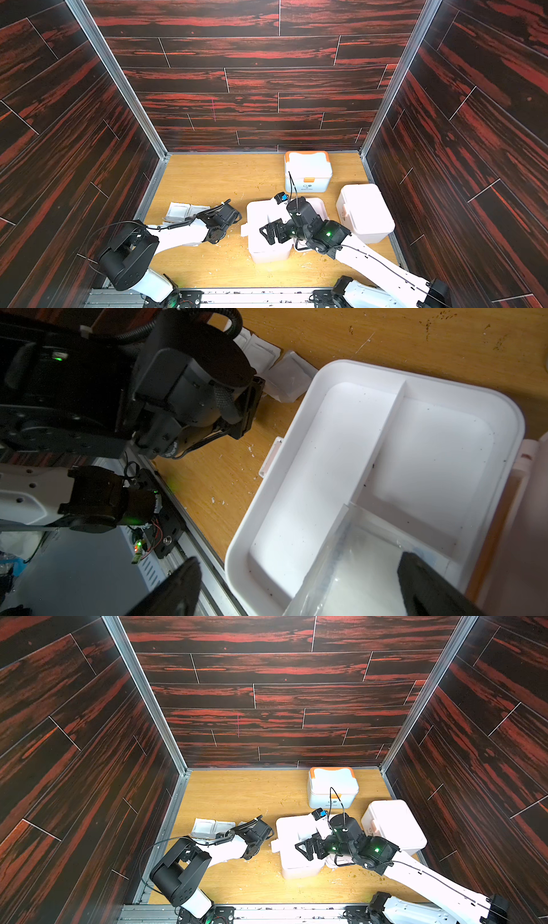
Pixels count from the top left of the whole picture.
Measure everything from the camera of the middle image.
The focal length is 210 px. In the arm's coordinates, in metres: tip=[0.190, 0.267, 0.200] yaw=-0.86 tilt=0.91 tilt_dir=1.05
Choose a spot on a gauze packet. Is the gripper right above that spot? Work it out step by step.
Gauze packet: at (349, 569)
Going straight down, the gripper lands at: (336, 554)
Gap right in the picture ≈ 0.009 m
Gap up in the picture ≈ -0.010 m
Picture right, in the arm's axes = (cos(yaw), sin(yaw)) = (cos(-0.86), sin(-0.86)) = (0.652, -0.758)
Picture up, in the arm's axes = (-sin(yaw), cos(yaw)) = (0.758, 0.652)
Move = gap right × picture right + gap up × picture up = 0.009 × (0.652, -0.758) + (-0.010) × (0.758, 0.652) = (-0.002, -0.013) m
New position = tip + move = (0.190, 0.267) + (-0.002, -0.013) = (0.188, 0.254) m
Distance to move = √((-0.002)² + (-0.013)²) = 0.013 m
Lined up (within 0.02 m)? 0.013 < 0.02, so yes
